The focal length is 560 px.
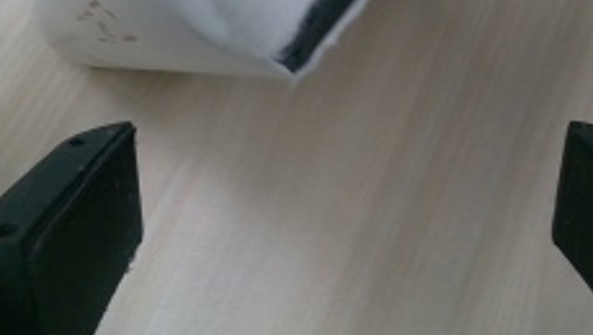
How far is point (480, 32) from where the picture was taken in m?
0.247

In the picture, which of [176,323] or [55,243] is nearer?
[55,243]

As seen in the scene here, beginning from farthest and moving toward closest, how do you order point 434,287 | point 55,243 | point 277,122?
1. point 277,122
2. point 434,287
3. point 55,243

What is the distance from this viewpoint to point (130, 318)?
224 mm

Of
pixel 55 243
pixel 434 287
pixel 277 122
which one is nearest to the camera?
pixel 55 243

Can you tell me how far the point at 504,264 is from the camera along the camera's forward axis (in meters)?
0.220

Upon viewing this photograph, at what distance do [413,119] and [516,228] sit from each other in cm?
5.9

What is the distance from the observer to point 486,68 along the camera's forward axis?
24.3 cm

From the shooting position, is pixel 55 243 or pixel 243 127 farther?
pixel 243 127

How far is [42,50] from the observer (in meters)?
0.260

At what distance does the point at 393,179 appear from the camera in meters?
0.232

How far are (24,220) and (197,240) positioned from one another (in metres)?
0.166

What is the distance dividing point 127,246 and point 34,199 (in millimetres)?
21

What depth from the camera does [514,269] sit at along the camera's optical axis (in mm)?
219

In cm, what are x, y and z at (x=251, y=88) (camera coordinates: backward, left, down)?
(-24.7, 2.0, -3.5)

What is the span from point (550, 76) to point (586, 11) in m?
0.038

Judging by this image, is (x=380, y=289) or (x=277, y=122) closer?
(x=380, y=289)

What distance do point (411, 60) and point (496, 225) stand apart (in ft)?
0.258

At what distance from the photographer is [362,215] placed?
0.751ft

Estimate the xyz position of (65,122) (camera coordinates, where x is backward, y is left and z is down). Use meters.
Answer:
(-0.249, 0.104, -0.020)

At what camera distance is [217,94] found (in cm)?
24.7

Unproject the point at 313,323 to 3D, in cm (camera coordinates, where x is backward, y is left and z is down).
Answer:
(-21.9, -0.6, 5.9)

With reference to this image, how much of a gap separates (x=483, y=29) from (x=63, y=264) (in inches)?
8.77
